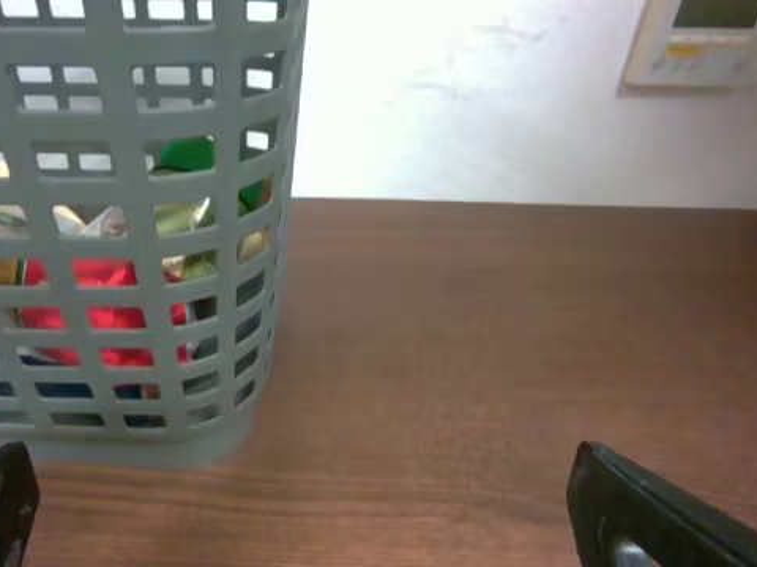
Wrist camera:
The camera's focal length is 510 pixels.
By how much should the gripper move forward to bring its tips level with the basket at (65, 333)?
4.5 in.
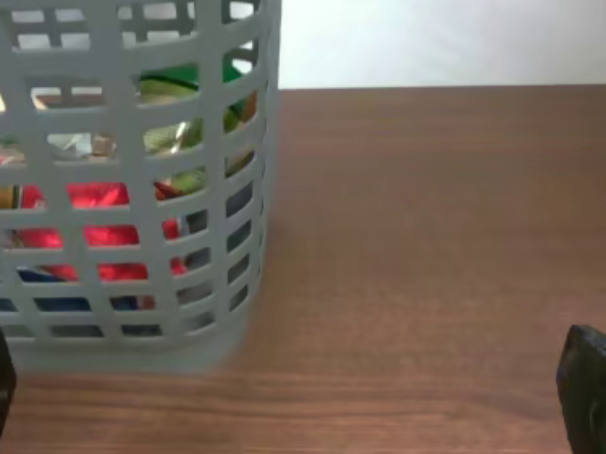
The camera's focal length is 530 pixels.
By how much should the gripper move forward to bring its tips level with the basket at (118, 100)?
4.0 in.
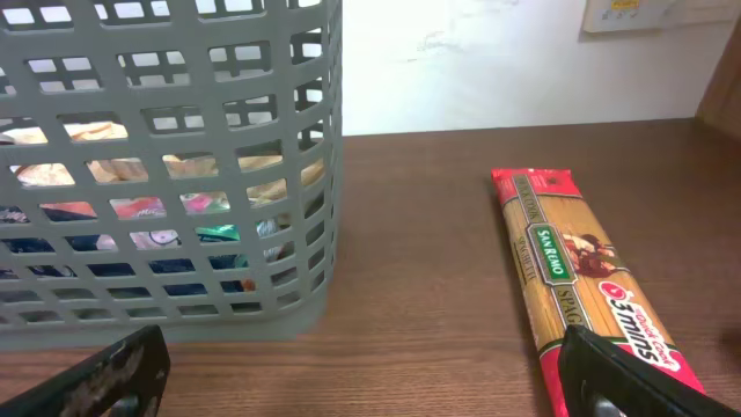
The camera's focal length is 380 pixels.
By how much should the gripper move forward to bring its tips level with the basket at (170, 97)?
3.6 in.
